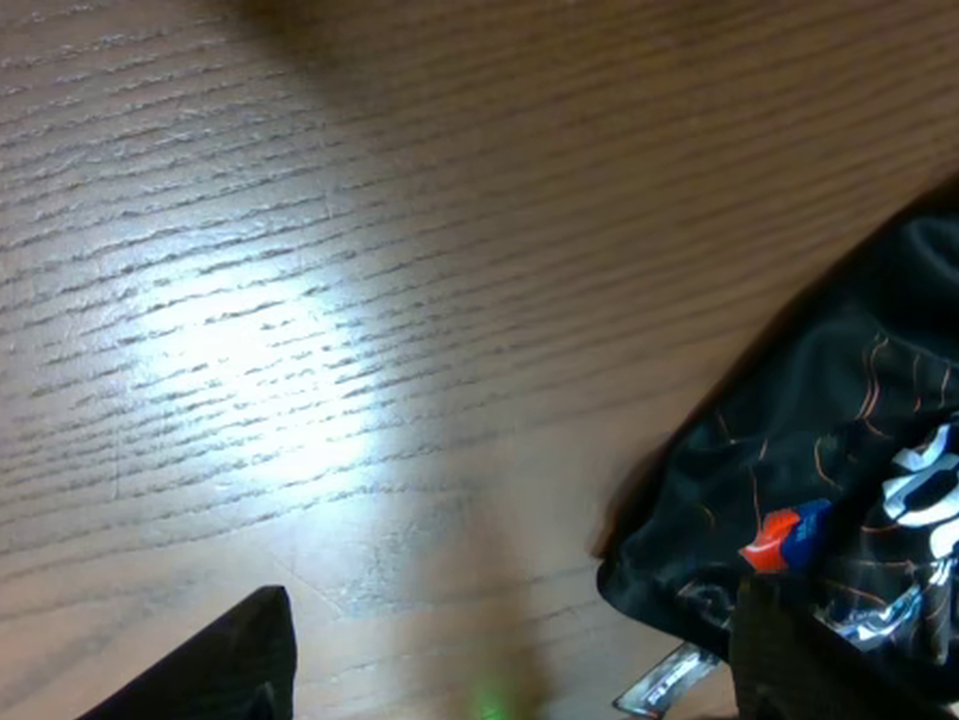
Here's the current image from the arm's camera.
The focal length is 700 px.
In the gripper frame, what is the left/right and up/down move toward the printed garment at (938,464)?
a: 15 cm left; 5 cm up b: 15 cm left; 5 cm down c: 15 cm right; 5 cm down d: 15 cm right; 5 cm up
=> c
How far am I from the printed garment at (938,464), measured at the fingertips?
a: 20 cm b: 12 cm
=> a
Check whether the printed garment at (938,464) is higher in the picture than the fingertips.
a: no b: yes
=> b
